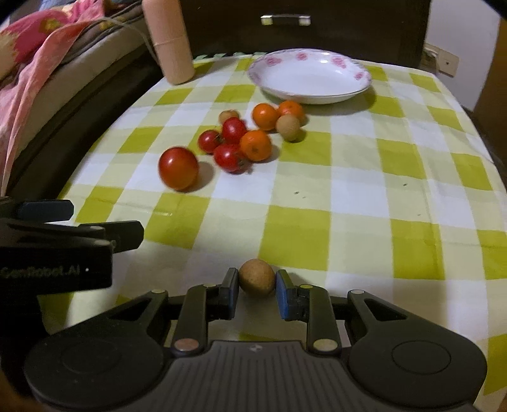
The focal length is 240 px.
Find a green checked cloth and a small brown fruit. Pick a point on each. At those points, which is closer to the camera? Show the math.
Green checked cloth: at (389, 199), depth ≈ 19.8 cm
Small brown fruit: at (256, 273), depth ≈ 13.6 cm
Compare the depths: 13.6 < 19.8
Closer: small brown fruit
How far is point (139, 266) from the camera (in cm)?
18.7
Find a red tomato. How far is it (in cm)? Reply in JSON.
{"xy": [178, 165], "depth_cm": 20.4}
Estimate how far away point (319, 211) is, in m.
0.201
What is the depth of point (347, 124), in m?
0.258
